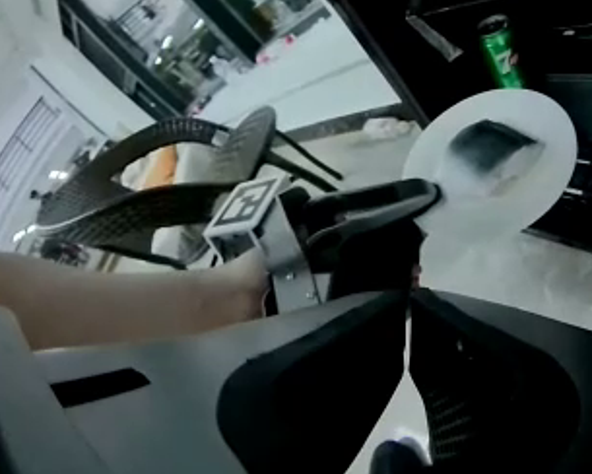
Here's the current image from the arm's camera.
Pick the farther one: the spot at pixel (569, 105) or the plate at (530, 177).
The spot at pixel (569, 105).
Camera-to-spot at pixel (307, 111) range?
About 1.154 metres.
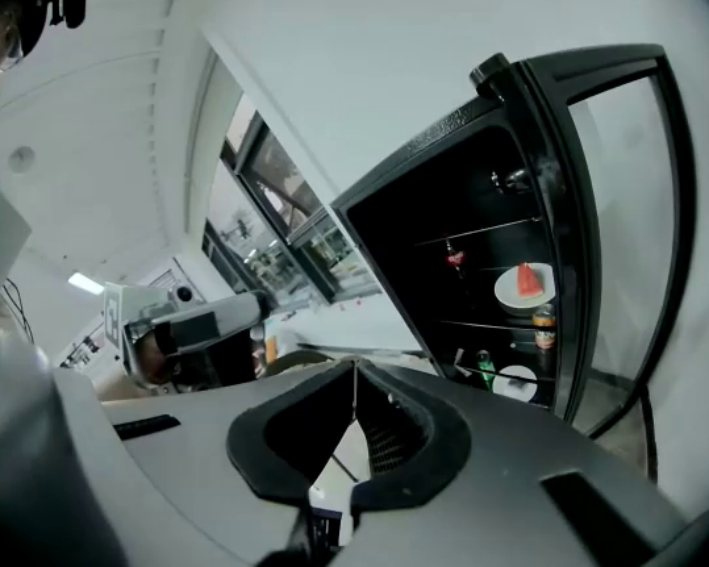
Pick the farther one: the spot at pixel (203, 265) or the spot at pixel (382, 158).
The spot at pixel (203, 265).
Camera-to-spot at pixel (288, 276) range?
About 2.203 metres.
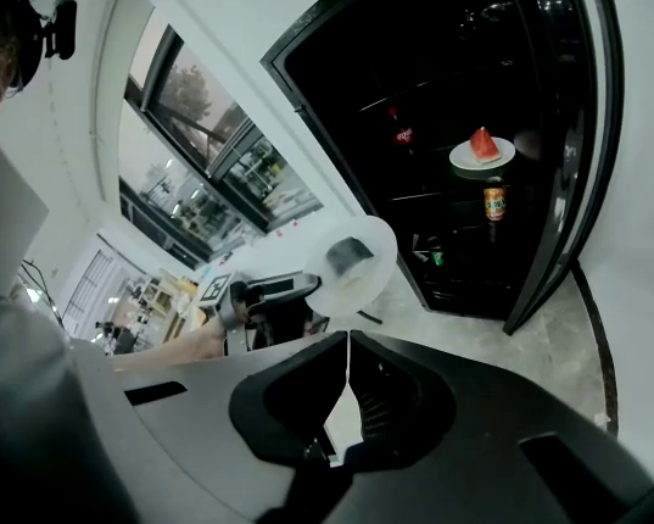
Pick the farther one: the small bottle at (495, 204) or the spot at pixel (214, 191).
The spot at pixel (214, 191).
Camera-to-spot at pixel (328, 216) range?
About 1.185 metres.
